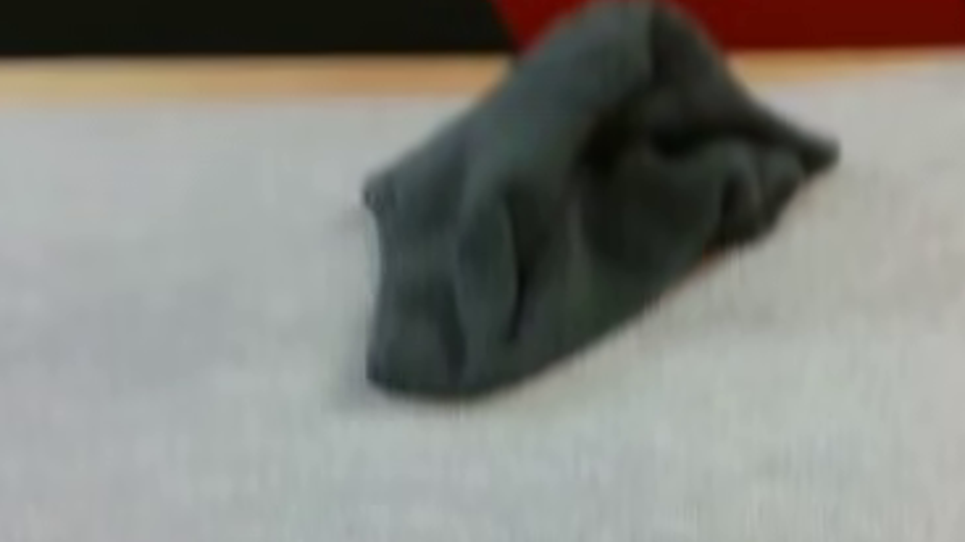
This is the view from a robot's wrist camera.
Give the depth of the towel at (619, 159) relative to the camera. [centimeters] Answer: ~58.3 centimeters.
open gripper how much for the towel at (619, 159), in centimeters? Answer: ~9.7 centimeters.
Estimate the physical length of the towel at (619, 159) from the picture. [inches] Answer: ~6.8 inches.
